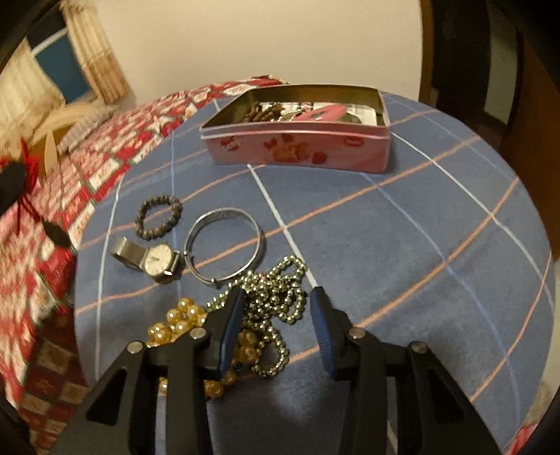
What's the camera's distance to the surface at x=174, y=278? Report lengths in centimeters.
15.2
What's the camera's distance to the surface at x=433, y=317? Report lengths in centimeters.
9.6
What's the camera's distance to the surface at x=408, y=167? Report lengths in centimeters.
17.4
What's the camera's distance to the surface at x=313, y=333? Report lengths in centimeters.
11.1
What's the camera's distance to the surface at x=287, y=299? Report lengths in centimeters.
12.3
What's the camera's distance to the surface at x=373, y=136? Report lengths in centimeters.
14.9
